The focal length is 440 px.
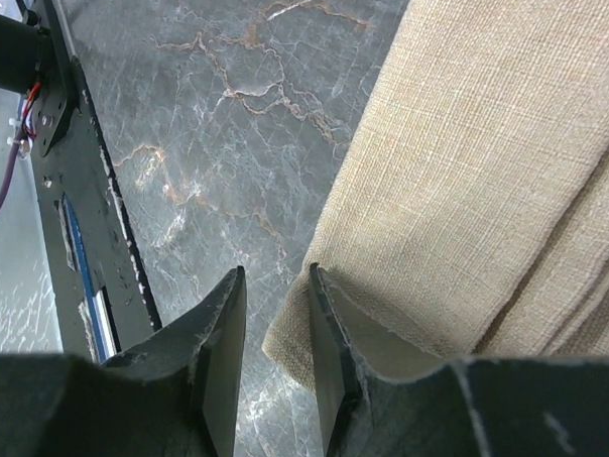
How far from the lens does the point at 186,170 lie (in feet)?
0.74

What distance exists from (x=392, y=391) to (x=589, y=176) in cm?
8.0

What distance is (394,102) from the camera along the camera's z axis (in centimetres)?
13.3

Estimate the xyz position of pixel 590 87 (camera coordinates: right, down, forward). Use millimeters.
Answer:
(63, -31, 99)

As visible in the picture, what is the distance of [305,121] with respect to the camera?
17.1 centimetres

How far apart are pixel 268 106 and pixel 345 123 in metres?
0.04

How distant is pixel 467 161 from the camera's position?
0.12 m

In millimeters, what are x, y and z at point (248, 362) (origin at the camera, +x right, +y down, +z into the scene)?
(-23, 55, 179)

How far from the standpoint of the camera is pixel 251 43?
0.651ft

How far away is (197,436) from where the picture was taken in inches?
2.39

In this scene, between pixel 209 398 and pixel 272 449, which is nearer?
pixel 209 398

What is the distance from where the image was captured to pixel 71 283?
31.0 cm

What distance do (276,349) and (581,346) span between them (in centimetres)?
9.0

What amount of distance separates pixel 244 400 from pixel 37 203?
1.043ft

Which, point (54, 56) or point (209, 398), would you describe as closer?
point (209, 398)

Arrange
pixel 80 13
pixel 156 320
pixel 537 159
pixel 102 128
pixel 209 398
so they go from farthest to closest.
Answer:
pixel 80 13, pixel 102 128, pixel 156 320, pixel 537 159, pixel 209 398

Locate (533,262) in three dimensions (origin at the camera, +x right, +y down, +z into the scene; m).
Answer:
(0.053, 0.008, 0.104)

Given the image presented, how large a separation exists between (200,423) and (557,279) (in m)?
0.08

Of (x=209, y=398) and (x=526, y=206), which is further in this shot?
(x=526, y=206)

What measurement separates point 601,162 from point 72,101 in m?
0.36

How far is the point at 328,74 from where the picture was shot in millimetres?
165

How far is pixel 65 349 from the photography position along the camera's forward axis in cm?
30.5

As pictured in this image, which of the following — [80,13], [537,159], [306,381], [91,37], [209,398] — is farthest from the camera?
[80,13]
